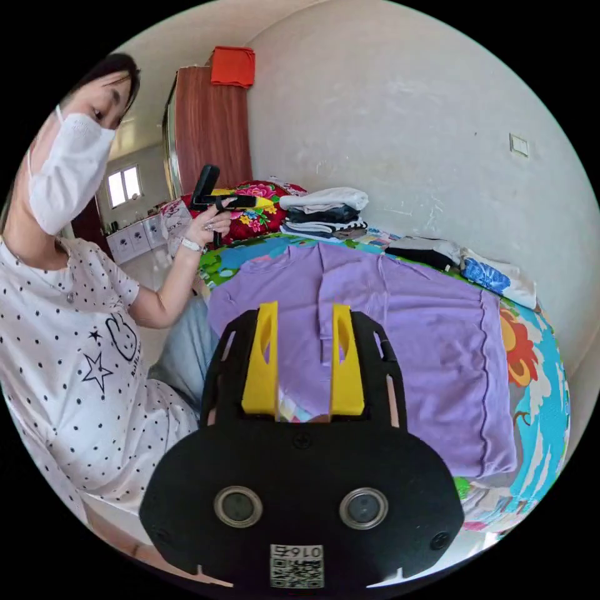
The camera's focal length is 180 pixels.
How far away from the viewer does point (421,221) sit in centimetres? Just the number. 83.1
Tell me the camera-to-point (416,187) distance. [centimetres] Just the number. 74.9
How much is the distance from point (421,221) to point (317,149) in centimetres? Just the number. 89.9
